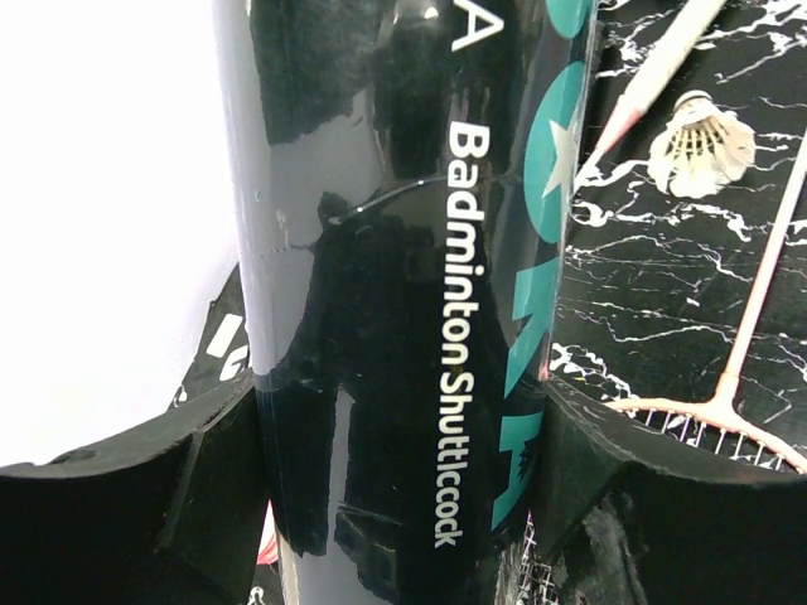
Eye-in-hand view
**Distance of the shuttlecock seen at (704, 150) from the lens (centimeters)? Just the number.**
36.4

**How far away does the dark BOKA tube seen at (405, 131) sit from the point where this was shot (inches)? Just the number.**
2.7

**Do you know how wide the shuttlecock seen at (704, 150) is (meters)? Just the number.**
0.062

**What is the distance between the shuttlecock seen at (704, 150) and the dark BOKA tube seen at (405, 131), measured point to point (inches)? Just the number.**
15.0

